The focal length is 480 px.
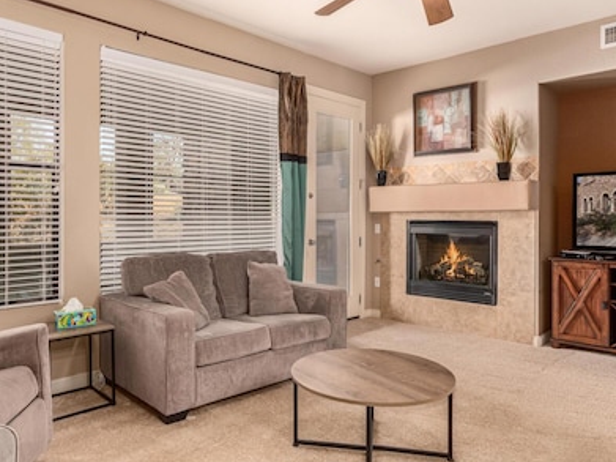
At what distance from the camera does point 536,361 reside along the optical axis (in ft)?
13.2

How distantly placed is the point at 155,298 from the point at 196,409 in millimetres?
722

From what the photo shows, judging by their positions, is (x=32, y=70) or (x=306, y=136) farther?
(x=306, y=136)

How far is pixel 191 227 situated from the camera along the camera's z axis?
3871mm

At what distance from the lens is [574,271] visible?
172 inches

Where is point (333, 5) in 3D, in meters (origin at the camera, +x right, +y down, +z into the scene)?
(0.14, -1.33, 2.79)

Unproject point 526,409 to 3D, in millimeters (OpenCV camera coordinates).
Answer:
(1321, 1081, 3032)

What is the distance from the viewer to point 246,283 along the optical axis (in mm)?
3700

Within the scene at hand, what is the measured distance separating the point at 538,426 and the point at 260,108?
327 centimetres

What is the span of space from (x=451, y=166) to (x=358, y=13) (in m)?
1.90

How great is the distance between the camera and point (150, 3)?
3491mm

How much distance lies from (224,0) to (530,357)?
382 cm

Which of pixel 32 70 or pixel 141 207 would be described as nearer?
pixel 32 70

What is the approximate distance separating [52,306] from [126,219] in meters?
0.78

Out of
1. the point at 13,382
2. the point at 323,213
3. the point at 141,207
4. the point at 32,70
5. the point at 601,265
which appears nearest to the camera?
the point at 13,382

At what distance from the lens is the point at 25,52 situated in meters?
2.86

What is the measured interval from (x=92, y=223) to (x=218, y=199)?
3.78ft

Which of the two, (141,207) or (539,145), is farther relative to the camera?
(539,145)

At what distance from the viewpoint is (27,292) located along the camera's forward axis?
2.91 meters

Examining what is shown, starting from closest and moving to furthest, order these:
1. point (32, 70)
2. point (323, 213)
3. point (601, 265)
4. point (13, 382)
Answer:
1. point (13, 382)
2. point (32, 70)
3. point (601, 265)
4. point (323, 213)

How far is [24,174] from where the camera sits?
9.37 ft

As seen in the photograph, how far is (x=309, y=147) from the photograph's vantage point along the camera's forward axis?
192 inches

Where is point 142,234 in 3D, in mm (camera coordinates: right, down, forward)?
(-1262, 22, 3530)
